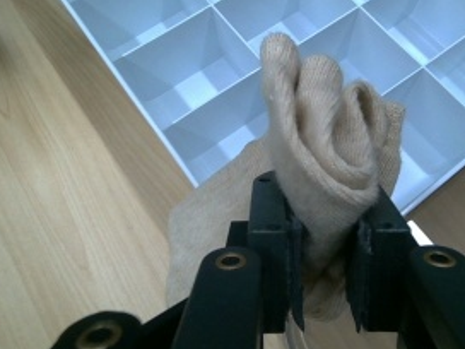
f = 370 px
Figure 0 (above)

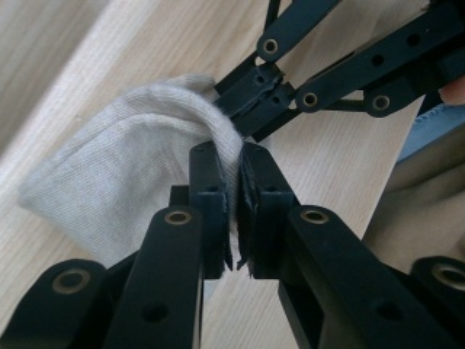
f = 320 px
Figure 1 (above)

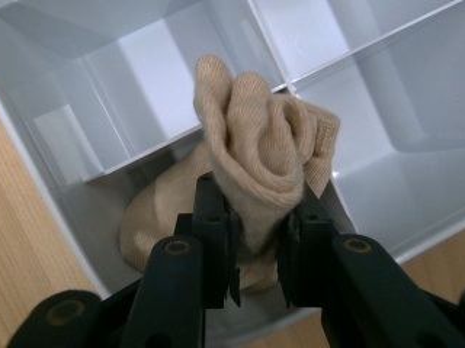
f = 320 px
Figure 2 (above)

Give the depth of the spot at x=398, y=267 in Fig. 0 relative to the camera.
around 0.07 m
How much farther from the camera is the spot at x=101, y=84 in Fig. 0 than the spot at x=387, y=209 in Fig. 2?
0.14 m
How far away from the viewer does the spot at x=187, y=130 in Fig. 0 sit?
around 0.24 m
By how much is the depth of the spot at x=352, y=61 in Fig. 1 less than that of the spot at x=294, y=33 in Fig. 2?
0.06 m
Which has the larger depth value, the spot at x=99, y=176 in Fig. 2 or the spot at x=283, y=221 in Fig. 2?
the spot at x=99, y=176 in Fig. 2
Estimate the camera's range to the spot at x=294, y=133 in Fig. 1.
around 0.17 m
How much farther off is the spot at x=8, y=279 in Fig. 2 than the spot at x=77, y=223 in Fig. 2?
around 0.07 m
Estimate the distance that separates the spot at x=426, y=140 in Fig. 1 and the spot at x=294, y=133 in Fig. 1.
around 0.15 m
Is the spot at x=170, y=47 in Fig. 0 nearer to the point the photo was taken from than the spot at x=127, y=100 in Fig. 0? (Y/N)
Y
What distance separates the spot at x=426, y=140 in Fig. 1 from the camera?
around 0.26 m
